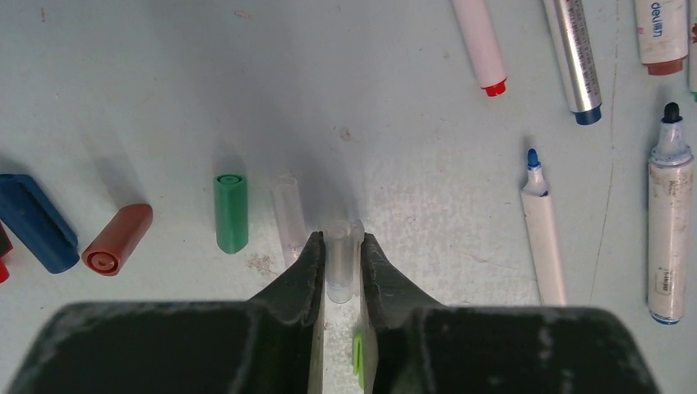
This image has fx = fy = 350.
How long is the red cap located at [108, 252] please? Reply in plain English.
Approximately 31 millimeters.
Could you work out the distance between the red cap located at [108, 252] and the dark blue cap located at [30, 215]? Reply in plain English.
Approximately 40 millimeters.
Hey, how wide's the red cap located at [108, 252]? Reply in plain English.
About 13 millimeters, judging by the image.
